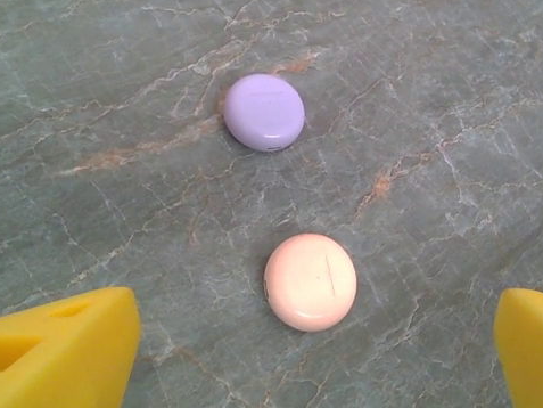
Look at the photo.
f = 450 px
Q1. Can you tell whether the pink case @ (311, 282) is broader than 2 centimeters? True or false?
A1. True

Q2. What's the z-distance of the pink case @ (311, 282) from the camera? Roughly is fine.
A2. 23 centimeters

